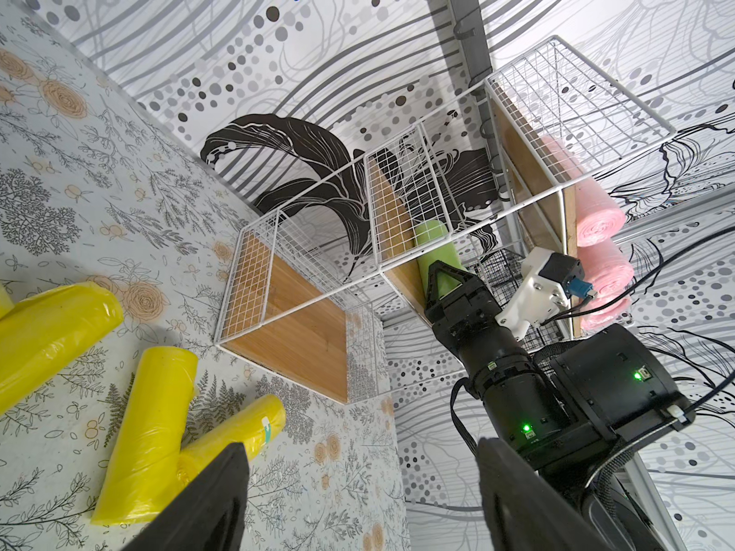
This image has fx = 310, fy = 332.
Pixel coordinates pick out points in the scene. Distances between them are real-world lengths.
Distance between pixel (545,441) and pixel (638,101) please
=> around 26.0 centimeters
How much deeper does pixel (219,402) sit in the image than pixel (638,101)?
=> around 11.6 centimeters
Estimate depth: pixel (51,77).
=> around 32.5 centimeters
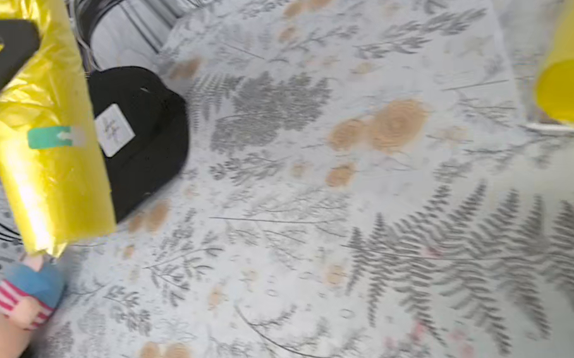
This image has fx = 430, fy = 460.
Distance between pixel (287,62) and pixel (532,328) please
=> around 33.7 centimeters
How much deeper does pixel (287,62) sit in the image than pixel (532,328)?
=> around 24.7 centimeters
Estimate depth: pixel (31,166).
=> around 18.6 centimeters
